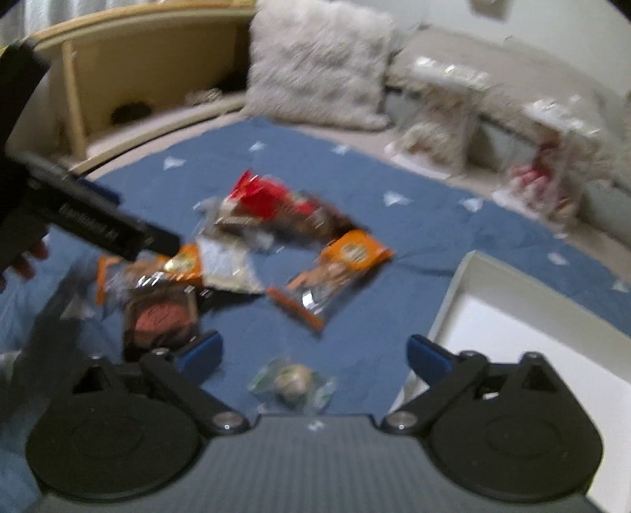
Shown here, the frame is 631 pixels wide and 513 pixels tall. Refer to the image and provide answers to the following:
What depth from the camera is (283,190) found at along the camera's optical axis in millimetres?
343

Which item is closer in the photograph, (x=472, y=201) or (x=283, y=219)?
(x=283, y=219)

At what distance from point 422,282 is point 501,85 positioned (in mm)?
633

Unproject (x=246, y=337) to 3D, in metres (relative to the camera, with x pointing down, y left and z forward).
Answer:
(0.060, 0.060, 0.248)

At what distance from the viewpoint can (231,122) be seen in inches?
22.40

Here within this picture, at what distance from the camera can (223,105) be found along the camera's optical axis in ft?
2.089

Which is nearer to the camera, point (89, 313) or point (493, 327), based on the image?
point (89, 313)

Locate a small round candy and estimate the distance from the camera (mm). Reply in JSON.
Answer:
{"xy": [294, 381], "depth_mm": 205}

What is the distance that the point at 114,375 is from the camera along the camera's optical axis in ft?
0.218

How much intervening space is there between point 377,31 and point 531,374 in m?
0.788

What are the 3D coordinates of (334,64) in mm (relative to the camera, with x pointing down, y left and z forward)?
(-469, -43, 559)

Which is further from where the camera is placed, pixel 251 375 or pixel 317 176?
pixel 317 176

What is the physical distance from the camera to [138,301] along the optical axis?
0.226m

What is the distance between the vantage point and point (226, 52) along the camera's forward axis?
76.5 cm

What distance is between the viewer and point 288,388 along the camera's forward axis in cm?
20.3

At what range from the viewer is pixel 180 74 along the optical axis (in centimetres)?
67.7

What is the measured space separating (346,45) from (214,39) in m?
0.480

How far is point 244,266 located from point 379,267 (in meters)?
0.146
